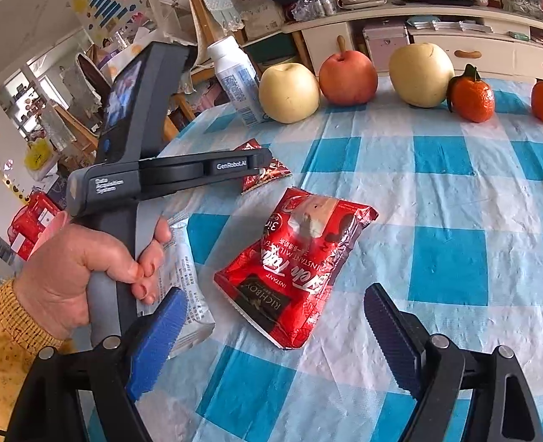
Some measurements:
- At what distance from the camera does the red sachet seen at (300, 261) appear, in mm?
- The depth is 165 millimeters.
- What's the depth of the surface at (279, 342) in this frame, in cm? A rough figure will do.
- 15 centimeters from the camera.
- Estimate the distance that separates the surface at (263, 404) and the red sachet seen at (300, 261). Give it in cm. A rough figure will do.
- ~10 centimeters
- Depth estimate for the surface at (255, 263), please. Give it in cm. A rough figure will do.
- The camera is 18 centimeters from the surface at (255, 263).
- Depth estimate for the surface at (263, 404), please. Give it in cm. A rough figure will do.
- That's 13 centimeters.
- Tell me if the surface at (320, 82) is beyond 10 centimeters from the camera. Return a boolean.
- true
